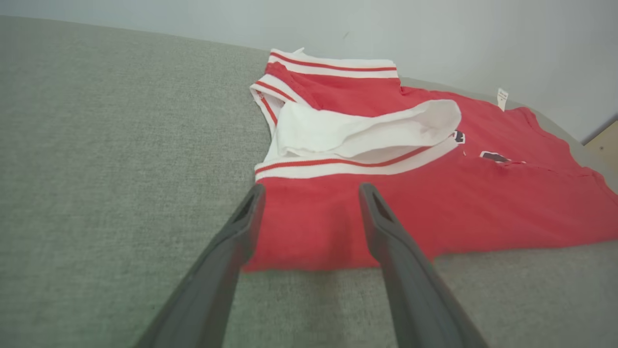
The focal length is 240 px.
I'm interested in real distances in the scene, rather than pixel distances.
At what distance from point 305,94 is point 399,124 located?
8.5 cm

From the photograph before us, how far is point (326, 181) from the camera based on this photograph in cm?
14.9

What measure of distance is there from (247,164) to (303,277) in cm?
7.8

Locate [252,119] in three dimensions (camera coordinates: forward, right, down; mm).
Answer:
(182, -44, -51)

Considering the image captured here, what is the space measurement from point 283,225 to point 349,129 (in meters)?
0.088

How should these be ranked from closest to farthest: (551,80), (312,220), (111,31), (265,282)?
(265,282) < (312,220) < (111,31) < (551,80)

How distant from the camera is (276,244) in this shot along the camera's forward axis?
12.0 cm

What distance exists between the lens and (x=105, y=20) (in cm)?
35.1

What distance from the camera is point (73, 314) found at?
0.280 ft

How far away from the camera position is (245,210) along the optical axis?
0.094 m

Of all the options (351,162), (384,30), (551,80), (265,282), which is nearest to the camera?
(265,282)

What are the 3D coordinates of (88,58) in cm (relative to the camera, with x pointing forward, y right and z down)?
(18.4, -18.4, -10.4)

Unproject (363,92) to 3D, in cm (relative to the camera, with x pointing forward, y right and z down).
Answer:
(24.6, 5.8, -9.7)

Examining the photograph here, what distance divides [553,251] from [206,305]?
26.5 cm

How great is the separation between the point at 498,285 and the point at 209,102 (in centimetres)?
24.6

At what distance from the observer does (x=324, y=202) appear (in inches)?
5.59

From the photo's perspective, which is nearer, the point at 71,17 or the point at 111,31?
the point at 111,31

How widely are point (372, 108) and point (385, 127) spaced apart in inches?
2.87

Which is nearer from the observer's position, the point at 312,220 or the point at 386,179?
the point at 312,220

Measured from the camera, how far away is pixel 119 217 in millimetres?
111

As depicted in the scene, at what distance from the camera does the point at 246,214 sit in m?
0.092

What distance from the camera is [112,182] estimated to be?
0.120 m

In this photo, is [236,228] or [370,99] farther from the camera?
[370,99]
